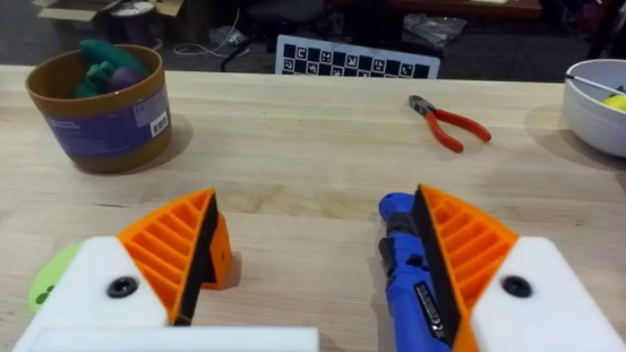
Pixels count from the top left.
Question: which of the bucket @ x=101, y=104 and the blue screwdriver @ x=409, y=286 does the camera see from farther away
Answer: Looks like the bucket.

Question: What's the camera's distance to point x=456, y=92?
Answer: Roughly 609 millimeters from the viewpoint.

Question: What's the distance to point x=303, y=336 from the camera position?
Answer: Close to 95 millimeters.

Question: What depth does the camera see point x=6, y=179 at?
Answer: 452 millimeters.

